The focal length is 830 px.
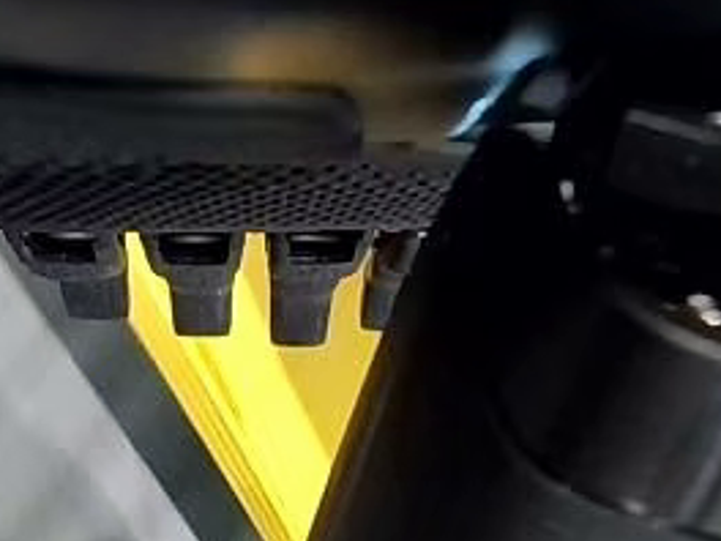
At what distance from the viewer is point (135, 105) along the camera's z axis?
0.057 m

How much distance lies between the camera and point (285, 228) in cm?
11.1

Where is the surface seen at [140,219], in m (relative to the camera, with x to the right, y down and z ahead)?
(-0.028, -0.006, 0.102)

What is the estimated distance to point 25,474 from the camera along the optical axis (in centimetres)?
80.5

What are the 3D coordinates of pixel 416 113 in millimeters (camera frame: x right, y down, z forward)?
(3, -10, 58)

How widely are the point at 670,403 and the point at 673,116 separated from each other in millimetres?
17

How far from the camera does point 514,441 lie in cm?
5.6

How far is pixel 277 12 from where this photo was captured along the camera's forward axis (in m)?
0.050

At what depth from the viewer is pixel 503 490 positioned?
0.056 metres

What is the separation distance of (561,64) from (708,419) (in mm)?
23

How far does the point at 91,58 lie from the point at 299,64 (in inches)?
0.51

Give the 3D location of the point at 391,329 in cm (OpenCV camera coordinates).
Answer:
(0.2, 0.5, 6.8)

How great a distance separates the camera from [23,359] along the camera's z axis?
806 mm

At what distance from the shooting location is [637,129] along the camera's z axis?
0.054 meters

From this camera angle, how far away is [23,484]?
0.804 m
